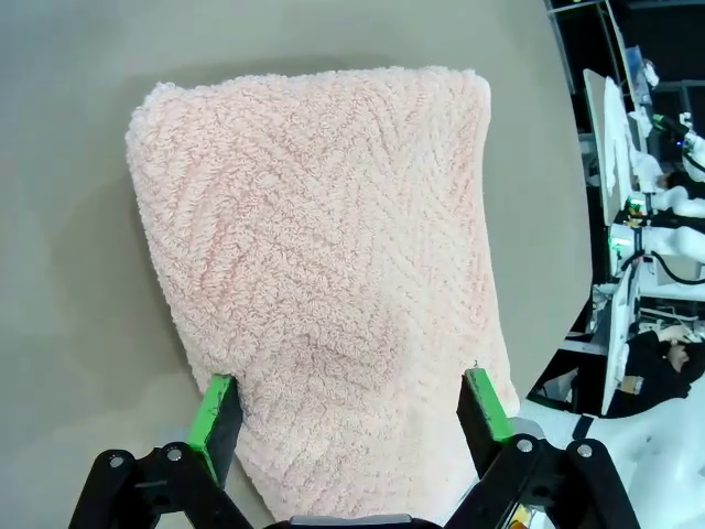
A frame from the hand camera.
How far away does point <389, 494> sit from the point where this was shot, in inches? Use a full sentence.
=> Relative to the camera, point <389, 494> sits at a depth of 6.8 inches.
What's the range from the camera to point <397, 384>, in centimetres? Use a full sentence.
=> Along the camera's viewing axis, point <397, 384> is 17.1 centimetres out.
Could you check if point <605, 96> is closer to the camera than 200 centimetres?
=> Yep
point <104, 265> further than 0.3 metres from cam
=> Nope
